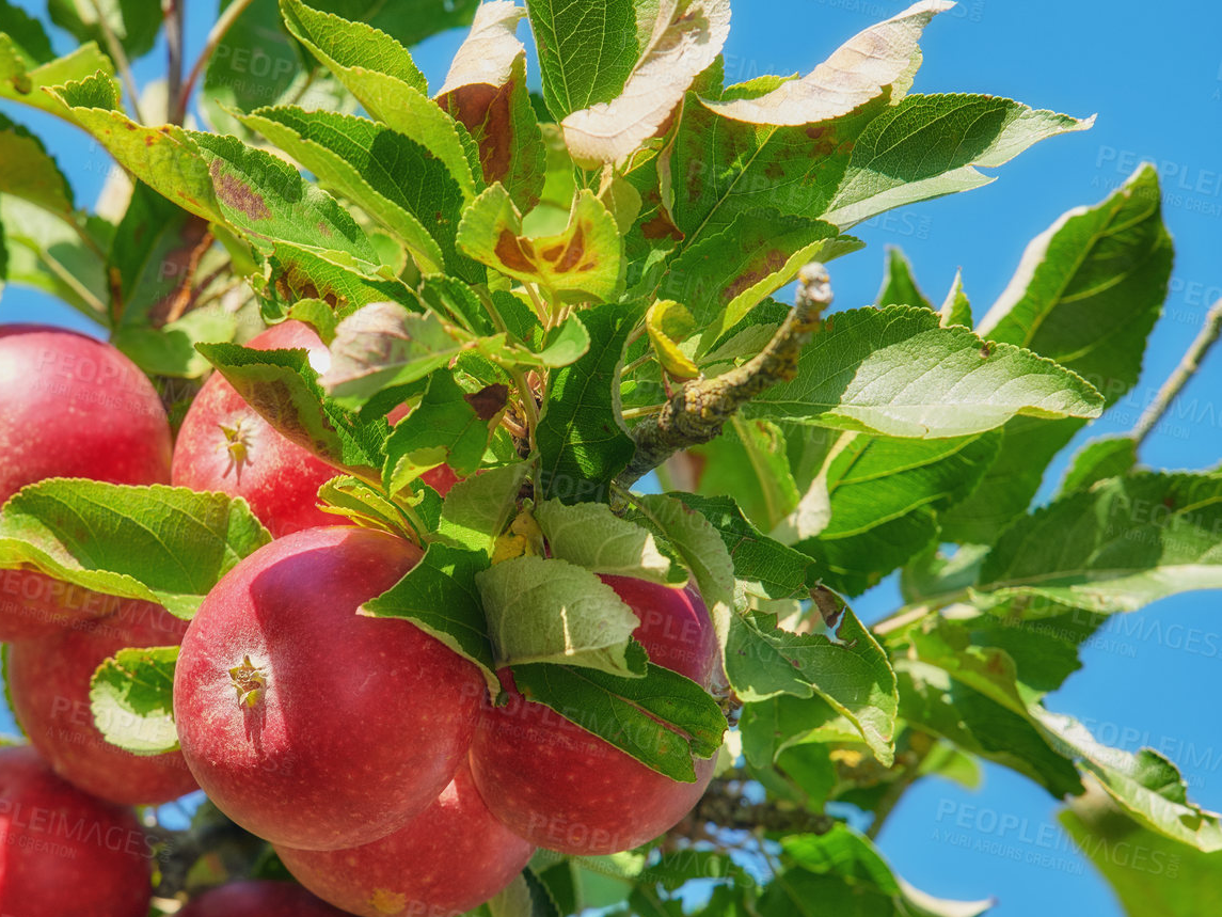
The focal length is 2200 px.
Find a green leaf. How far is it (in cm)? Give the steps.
Pixel: (1075, 328)
Edges: (978, 542), (1147, 164)
Size in pixels = √((1147 - 978)² + (542 - 164)²) = 414 px
True size ≈ 9.5 cm
Distance from the camera = focal length × true size / size in pixels = 2200 × 9.5 / 414 = 50.5 cm
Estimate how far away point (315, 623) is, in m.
0.373
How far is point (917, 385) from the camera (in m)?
0.368
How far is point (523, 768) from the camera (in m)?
0.386
